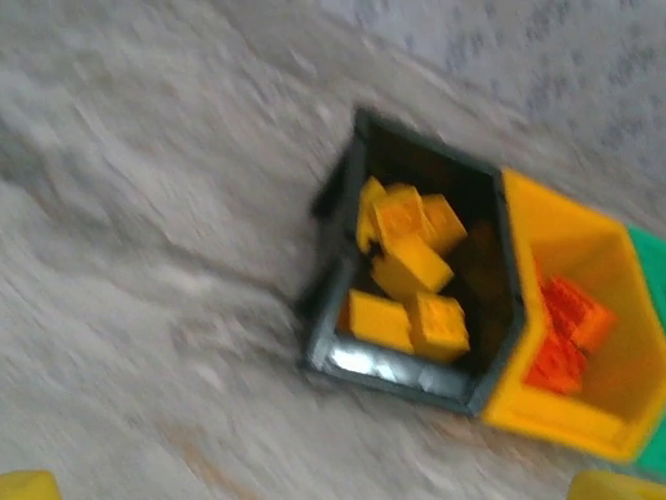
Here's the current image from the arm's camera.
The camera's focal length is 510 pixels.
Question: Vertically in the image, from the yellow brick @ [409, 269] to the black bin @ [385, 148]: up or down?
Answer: up

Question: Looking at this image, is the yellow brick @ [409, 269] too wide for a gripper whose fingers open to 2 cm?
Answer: yep

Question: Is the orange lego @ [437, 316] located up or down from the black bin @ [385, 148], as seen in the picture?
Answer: down

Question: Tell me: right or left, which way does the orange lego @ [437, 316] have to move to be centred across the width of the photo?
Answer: left

